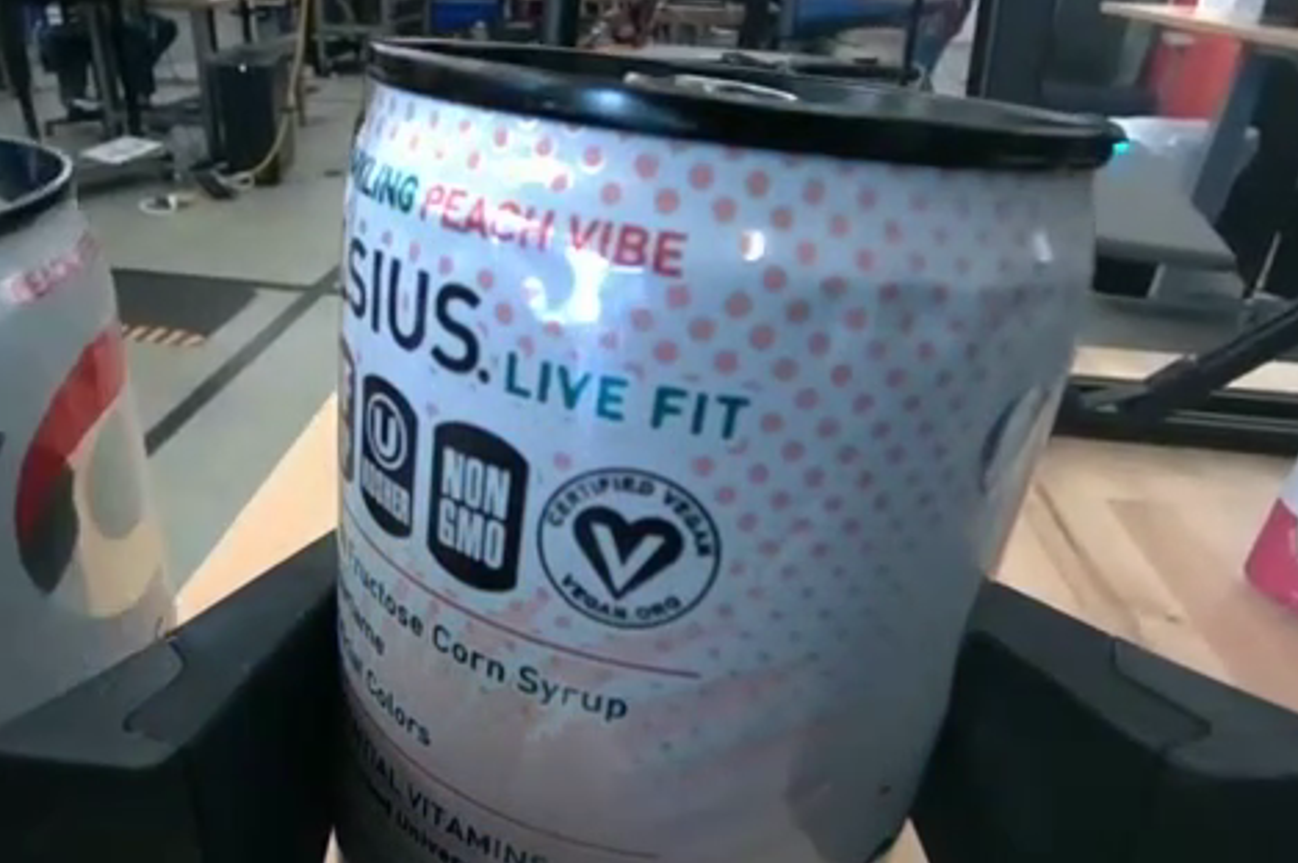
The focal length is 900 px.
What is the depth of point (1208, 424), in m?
0.657
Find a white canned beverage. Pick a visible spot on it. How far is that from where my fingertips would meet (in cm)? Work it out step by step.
Where the fingertips would meet: pixel (611, 564), depth ≈ 11.0 cm
White canned beverage: pixel (687, 457), depth ≈ 5.8 cm
Ahead = object depth - fingertip depth = 5.8 - 11.0 = -5.2 cm
Right of the fingertips ≈ 0.0 cm
Down from the fingertips ≈ -1.6 cm
Distance = √(ahead² + right² + down²) = √((-5.2)² + 0.0² + (-1.6)²) = 5.4 cm
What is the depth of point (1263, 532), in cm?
50.6
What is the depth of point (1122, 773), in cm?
6.1
